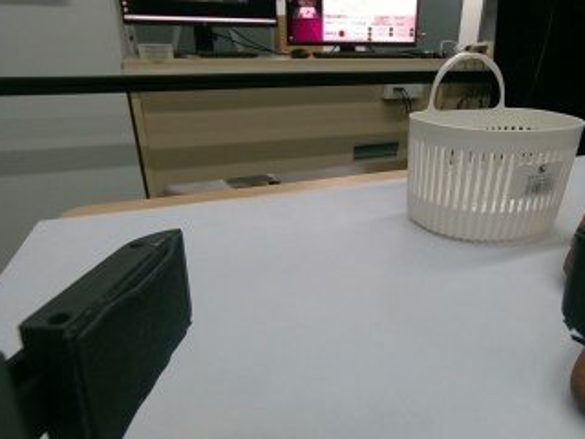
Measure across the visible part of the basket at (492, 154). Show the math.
Physical size ~ 14.3 cm
Edges: (410, 129), (567, 177)
Apparent size = sqrt((567 - 410)**2 + (177 - 129)**2) = 164 px
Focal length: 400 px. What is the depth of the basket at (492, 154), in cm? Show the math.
Distance = focal length * physical size / apparent size = 400 * 14.3 / 164 = 34.9 cm
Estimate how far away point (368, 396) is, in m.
0.20
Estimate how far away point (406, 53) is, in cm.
175.0
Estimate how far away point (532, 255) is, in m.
0.34
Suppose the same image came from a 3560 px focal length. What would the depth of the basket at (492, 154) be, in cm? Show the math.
Distance = focal length * physical size / apparent size = 3560 * 14.3 / 164 = 310.4 cm
